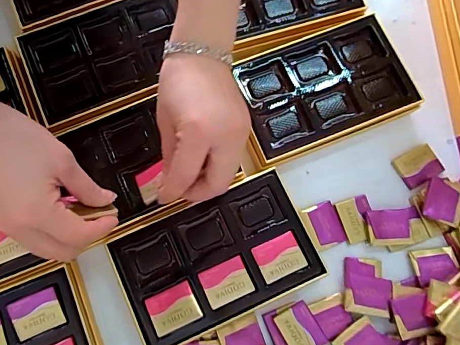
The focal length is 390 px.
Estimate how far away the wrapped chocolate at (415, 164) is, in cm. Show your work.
Endpoints: (399, 176), (436, 156)
Real size ≈ 4.0 cm
Size in the image = √((436 − 399)² + (176 − 156)²) = 42 px
Depth = focal length × real size ÷ size in the image = 390 × 4.0 ÷ 42 = 37.1 cm
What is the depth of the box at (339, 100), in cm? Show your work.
Endpoints: (251, 138), (409, 75)
Real size ≈ 16.3 cm
Size in the image = √((409 − 251)² + (138 − 75)²) = 170 px
Depth = focal length × real size ÷ size in the image = 390 × 16.3 ÷ 170 = 37.4 cm
